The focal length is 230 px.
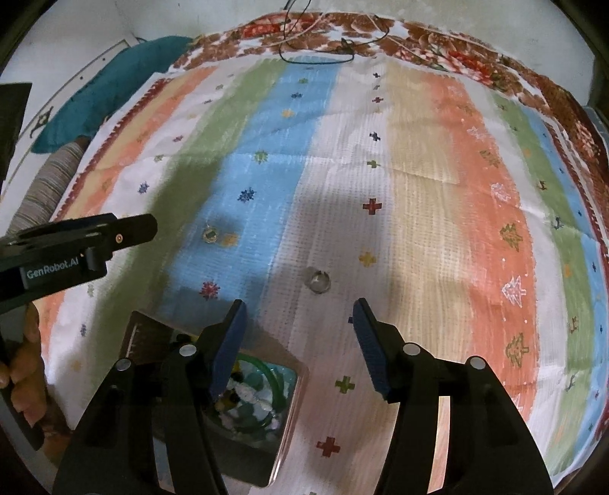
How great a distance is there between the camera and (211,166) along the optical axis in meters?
0.291

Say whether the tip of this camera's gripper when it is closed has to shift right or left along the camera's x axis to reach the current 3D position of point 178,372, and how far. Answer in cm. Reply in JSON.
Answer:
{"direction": "left", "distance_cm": 4.3}

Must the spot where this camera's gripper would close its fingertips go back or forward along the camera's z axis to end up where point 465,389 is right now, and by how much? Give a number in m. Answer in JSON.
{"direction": "back", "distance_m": 0.077}

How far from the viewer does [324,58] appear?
1.396 ft

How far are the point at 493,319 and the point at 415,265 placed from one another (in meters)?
0.108

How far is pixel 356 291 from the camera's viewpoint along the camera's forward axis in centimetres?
19.9

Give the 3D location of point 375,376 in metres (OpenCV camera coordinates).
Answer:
(0.027, 0.047, 0.075)

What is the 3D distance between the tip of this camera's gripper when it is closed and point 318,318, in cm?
7.0

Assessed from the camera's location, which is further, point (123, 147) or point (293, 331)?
point (123, 147)

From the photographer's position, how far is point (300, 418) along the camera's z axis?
0.156m

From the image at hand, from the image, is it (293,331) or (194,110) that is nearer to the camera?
(293,331)

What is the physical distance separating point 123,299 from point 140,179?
20.2 cm

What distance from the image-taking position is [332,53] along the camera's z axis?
44.3 centimetres

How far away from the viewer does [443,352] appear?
0.543 ft

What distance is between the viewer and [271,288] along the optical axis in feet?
0.693

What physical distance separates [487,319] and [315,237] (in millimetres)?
197

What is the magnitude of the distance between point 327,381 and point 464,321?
0.138 meters

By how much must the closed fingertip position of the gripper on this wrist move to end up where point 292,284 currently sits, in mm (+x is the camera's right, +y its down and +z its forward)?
(-11, -5, 81)

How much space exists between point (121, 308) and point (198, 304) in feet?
0.358

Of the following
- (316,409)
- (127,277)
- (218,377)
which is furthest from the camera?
(127,277)

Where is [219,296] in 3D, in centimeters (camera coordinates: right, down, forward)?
(-8.1, 4.5, 21.3)

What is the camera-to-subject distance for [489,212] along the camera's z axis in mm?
217

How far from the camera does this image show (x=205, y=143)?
0.317 meters

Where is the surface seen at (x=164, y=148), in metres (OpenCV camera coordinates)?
(-0.243, -0.175, 0.330)

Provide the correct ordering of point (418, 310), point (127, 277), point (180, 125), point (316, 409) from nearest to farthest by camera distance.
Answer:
point (316, 409) → point (418, 310) → point (127, 277) → point (180, 125)
